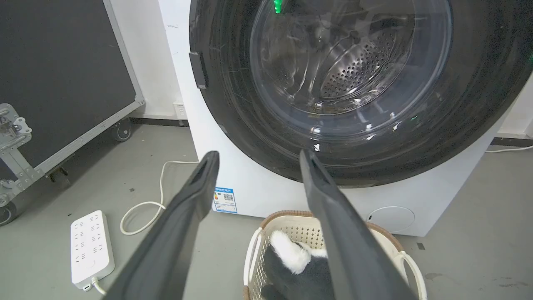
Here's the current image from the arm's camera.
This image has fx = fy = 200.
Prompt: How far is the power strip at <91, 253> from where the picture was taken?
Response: About 541mm.

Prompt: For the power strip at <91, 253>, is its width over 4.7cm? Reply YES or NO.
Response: YES

